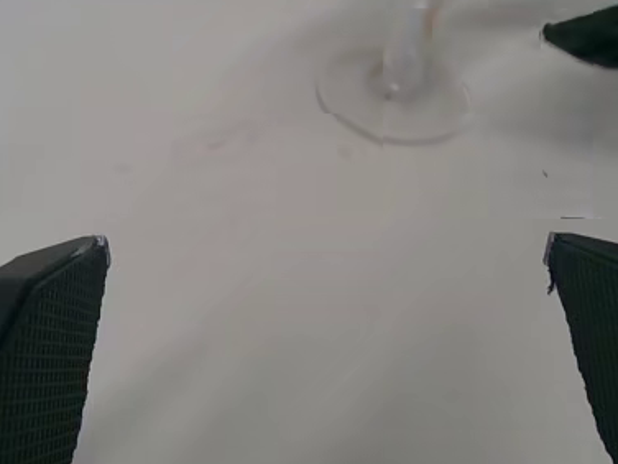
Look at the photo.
distance from camera to the surface at (x=81, y=374): 90 mm.
Distance (the surface at (x=56, y=454), the surface at (x=508, y=188)): 200 mm.
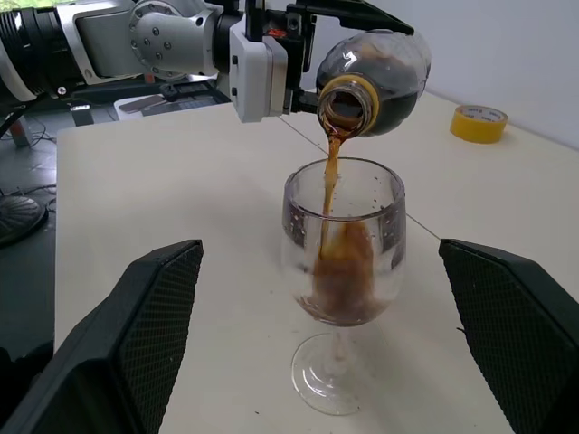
distance from camera to the yellow tape roll @ (x=479, y=122): 552 mm.
Distance (the yellow tape roll @ (x=479, y=122), the surface at (x=64, y=27)): 554 mm.
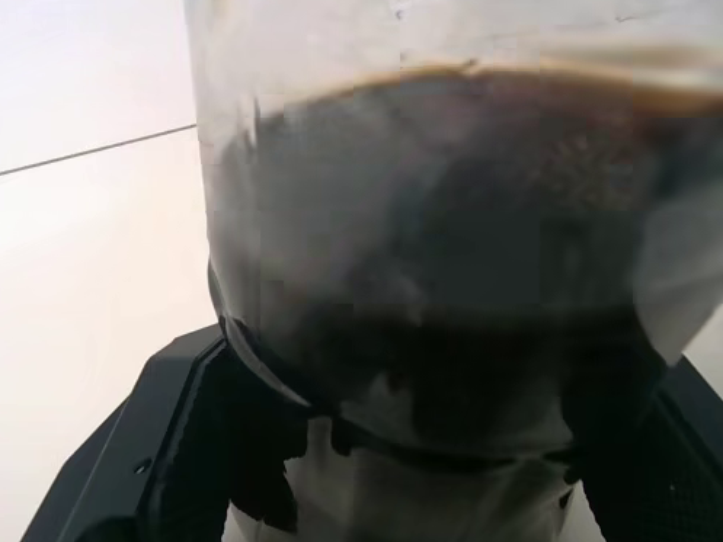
distance from camera to the surface at (x=120, y=427): 65 mm.
Distance (the surface at (x=464, y=471), the surface at (x=349, y=435)): 14 mm.
